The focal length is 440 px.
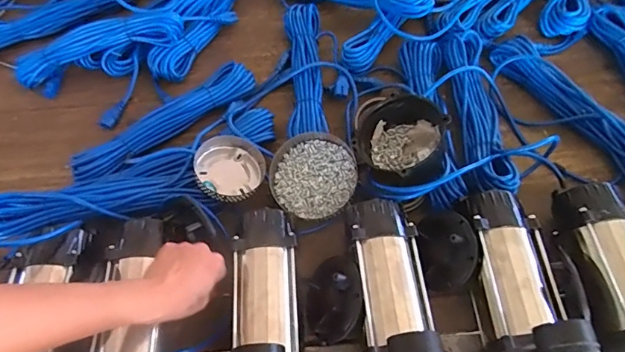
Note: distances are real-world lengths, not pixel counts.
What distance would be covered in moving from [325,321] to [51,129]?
65.0cm

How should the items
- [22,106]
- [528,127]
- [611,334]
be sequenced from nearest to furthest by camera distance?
[611,334]
[528,127]
[22,106]

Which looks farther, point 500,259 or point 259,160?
point 259,160

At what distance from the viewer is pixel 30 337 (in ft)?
1.204

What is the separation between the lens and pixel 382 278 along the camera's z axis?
0.539m

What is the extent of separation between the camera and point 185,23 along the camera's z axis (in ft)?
2.968

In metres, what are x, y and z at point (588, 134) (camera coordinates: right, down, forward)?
(0.450, -0.068, 0.714)

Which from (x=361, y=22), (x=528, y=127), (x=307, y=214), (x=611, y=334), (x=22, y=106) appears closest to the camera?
(x=611, y=334)

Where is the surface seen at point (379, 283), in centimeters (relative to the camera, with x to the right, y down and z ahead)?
(8.3, 13.3, 53.7)

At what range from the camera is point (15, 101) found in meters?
0.855

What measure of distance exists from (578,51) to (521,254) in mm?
530

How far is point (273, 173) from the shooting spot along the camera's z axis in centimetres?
69.1

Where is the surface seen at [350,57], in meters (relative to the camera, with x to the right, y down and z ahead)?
(0.072, -0.224, 0.821)

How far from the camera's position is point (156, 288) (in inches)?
18.95

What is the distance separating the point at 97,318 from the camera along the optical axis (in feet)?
1.366

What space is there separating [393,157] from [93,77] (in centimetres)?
63.6

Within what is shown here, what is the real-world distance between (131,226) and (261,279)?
0.200 meters

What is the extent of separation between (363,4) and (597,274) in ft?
2.116

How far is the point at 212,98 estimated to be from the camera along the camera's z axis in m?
0.791

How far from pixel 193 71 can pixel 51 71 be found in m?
0.276

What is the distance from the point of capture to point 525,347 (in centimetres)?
48.3

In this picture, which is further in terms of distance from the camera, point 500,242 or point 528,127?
point 528,127
